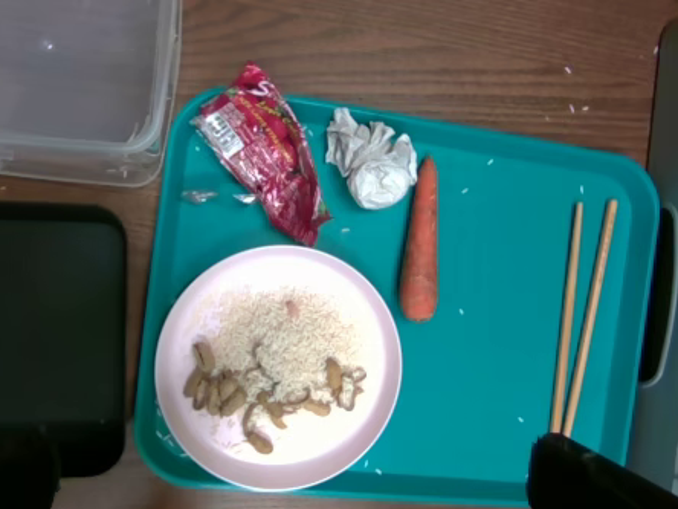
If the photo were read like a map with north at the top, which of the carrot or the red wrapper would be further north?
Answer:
the red wrapper
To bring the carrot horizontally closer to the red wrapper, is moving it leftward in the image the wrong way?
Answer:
no
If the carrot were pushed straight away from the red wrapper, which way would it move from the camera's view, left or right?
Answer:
right
